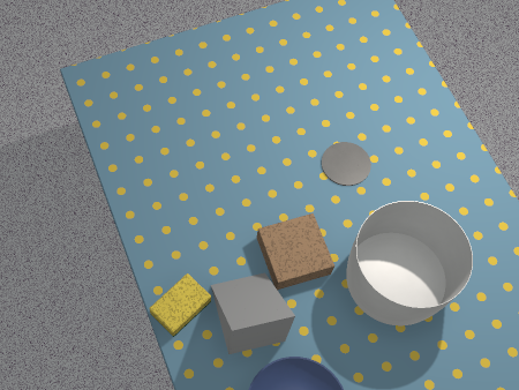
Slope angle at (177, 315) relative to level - 0°
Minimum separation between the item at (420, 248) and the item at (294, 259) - 0.9 in
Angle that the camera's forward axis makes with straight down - 27°
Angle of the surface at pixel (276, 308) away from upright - 42°
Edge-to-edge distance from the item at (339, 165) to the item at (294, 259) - 3.9 in
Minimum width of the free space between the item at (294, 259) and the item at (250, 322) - 0.3 in
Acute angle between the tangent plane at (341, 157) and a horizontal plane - 0°
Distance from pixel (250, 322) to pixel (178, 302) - 6.8 in
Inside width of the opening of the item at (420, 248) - 7.5 in
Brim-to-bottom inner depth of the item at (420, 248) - 4.7 in
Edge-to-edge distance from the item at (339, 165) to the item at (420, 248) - 4.4 in
